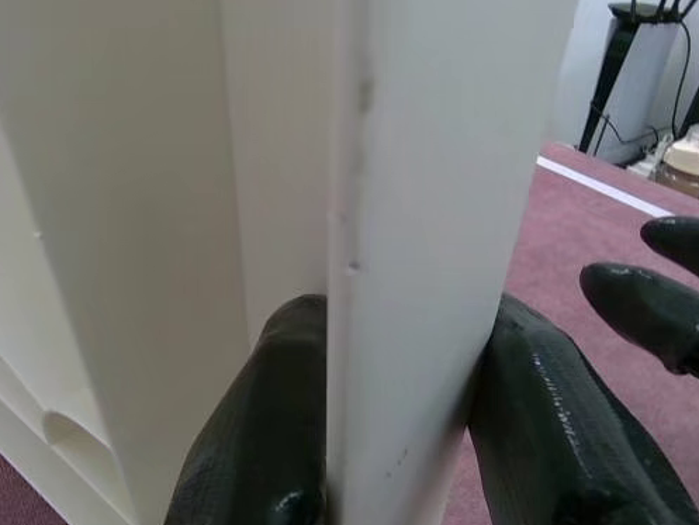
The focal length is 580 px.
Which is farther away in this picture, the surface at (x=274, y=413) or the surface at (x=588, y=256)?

the surface at (x=588, y=256)

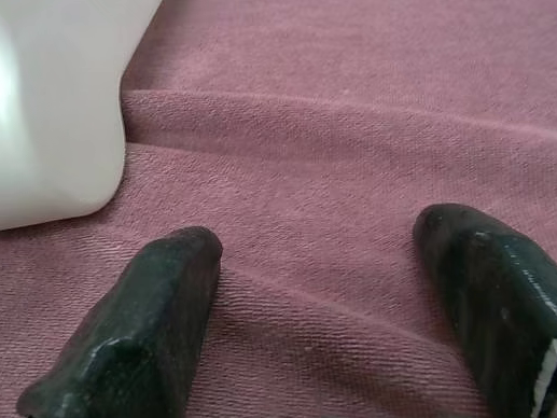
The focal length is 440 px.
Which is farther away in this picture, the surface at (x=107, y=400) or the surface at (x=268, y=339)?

the surface at (x=268, y=339)

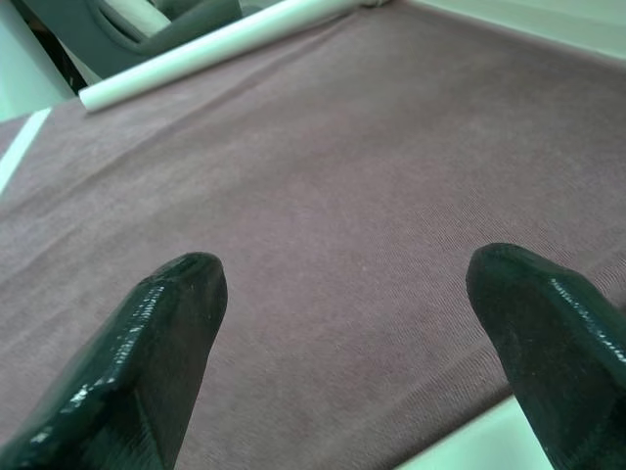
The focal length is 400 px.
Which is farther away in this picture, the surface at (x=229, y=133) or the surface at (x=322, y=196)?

the surface at (x=229, y=133)

